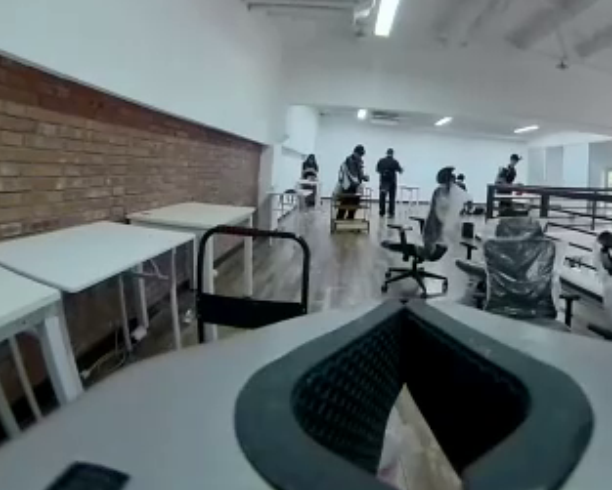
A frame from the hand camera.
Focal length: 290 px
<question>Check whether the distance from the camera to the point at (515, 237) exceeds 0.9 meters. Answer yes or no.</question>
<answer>yes</answer>
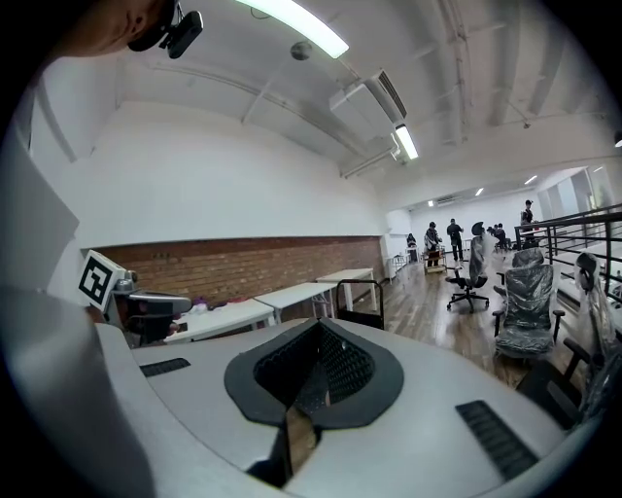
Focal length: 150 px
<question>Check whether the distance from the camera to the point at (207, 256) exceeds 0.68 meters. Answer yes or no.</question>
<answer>yes</answer>
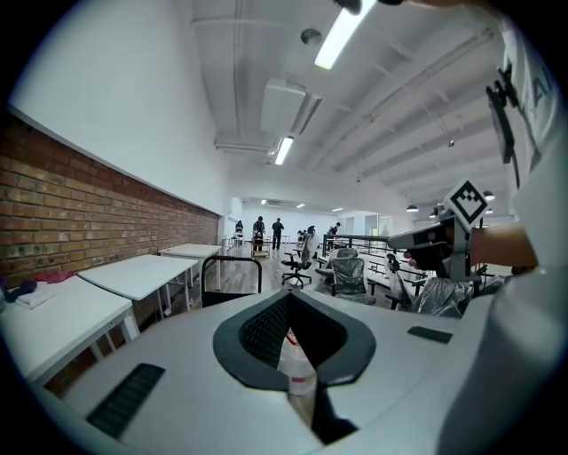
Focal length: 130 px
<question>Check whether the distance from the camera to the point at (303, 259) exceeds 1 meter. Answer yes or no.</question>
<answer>yes</answer>
